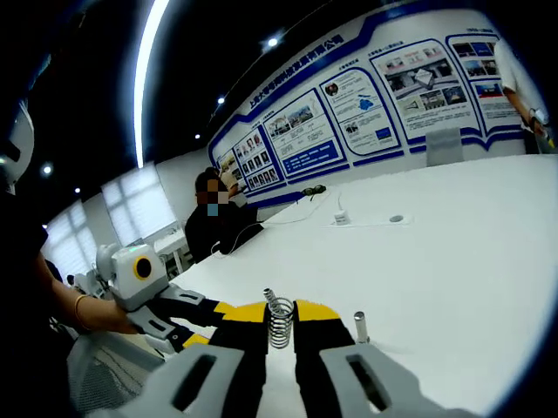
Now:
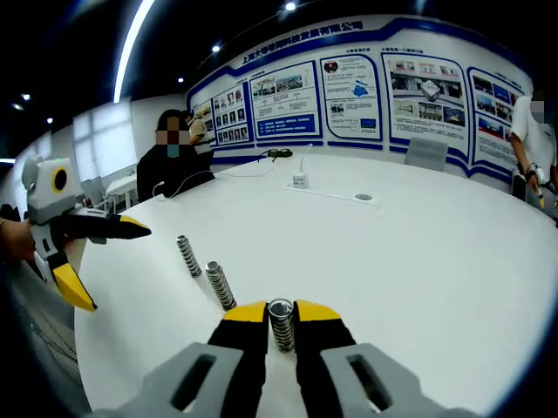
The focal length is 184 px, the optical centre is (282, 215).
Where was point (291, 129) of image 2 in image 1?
[316, 160]
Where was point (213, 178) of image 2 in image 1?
[262, 228]
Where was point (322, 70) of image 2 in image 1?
[325, 95]
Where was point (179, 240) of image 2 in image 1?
[265, 293]
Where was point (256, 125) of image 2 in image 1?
[283, 164]
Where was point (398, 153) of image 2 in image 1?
[418, 153]
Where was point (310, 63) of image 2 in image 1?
[312, 91]
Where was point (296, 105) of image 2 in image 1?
[314, 136]
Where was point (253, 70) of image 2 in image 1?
[263, 113]
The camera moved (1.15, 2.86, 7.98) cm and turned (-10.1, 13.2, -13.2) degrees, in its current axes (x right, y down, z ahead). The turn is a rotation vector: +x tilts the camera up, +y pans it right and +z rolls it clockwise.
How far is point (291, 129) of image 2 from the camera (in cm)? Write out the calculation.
Match in image 1: (316, 160)
Lens distortion: too large to triangulate
Depth ~ 234.7 cm
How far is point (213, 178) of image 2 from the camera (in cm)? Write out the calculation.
Match in image 1: (262, 228)
Lens distortion: small
Corrected for the turn = (262, 228) rotated by (10.1, -13.2, 13.2) degrees = (218, 185)
Parallax in y = 185 - 178 = 7 px, too small to triangulate
Depth ~ 72.6 cm
